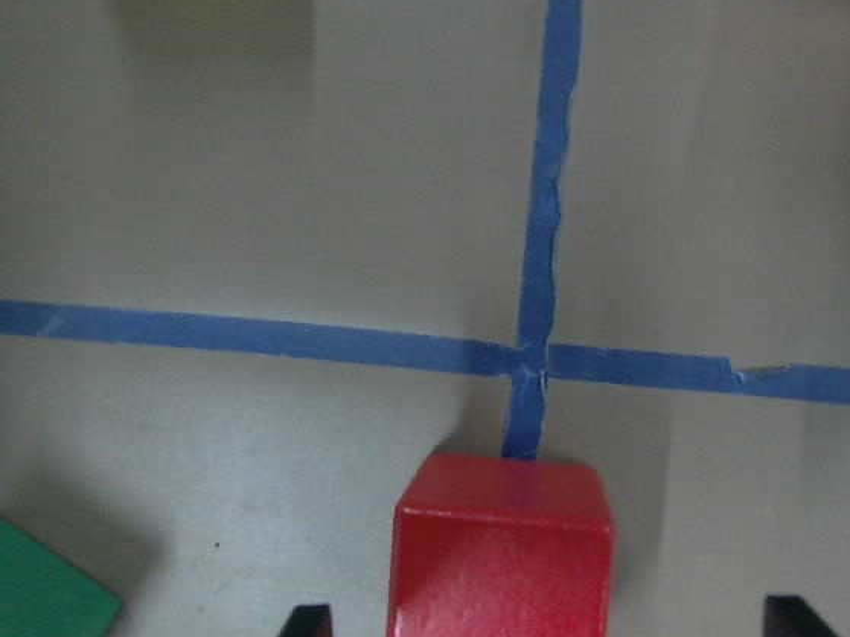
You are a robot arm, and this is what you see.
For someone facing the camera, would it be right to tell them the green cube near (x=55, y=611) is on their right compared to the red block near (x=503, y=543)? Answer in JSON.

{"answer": "yes"}

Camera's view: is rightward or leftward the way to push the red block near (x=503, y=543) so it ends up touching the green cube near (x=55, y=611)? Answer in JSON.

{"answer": "leftward"}

